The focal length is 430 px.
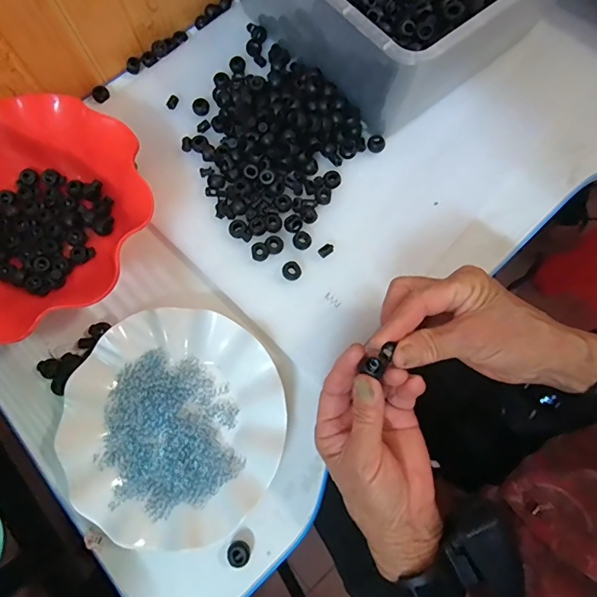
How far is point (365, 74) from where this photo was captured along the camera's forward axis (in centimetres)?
35.8

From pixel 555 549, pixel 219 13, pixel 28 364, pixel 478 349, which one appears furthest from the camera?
pixel 219 13

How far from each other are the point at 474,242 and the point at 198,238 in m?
0.271

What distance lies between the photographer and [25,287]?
1.287 ft

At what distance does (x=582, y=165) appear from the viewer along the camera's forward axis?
441 millimetres

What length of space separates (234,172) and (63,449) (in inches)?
11.22

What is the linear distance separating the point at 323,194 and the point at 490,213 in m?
0.170

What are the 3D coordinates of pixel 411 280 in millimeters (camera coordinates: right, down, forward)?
(88, -15, 334)

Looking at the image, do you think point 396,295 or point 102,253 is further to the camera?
point 102,253

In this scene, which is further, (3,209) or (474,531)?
(3,209)

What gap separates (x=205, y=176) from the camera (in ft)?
1.383

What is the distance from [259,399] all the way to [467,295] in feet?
0.623

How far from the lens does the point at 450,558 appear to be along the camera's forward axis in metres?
0.316

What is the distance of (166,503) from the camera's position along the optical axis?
35.0cm

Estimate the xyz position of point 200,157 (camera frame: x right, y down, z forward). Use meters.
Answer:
(-0.101, -0.146, 0.428)

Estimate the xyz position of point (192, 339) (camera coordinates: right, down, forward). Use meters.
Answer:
(-0.095, 0.036, 0.384)

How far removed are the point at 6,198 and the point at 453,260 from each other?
0.448 metres

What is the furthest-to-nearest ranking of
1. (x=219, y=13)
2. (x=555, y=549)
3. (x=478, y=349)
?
(x=219, y=13) > (x=555, y=549) > (x=478, y=349)

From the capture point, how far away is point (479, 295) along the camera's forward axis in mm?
300

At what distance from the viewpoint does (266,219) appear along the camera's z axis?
1.333ft

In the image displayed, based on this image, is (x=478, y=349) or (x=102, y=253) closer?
(x=478, y=349)

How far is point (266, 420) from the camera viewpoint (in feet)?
1.200

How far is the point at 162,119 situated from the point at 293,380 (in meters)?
0.304
